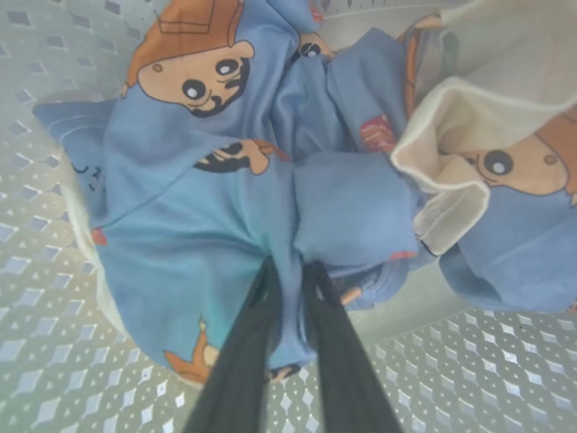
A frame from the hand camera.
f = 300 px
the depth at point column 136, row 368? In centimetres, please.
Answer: Roughly 13.8 centimetres
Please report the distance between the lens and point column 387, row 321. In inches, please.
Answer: Roughly 7.1 inches
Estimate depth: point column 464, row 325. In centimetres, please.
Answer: Roughly 16.7 centimetres
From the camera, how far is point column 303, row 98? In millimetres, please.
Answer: Roughly 116 millimetres
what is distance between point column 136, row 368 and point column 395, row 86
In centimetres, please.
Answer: Roughly 16.3 centimetres
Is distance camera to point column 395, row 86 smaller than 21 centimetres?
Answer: Yes
